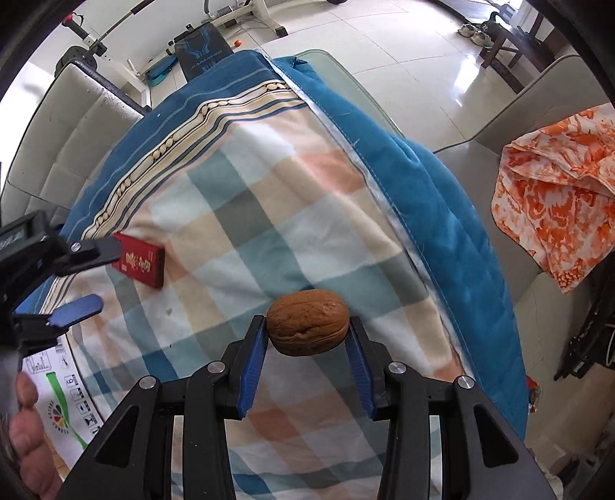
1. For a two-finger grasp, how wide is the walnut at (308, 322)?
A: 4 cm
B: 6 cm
A
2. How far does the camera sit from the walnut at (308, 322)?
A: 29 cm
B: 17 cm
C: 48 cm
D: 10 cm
D
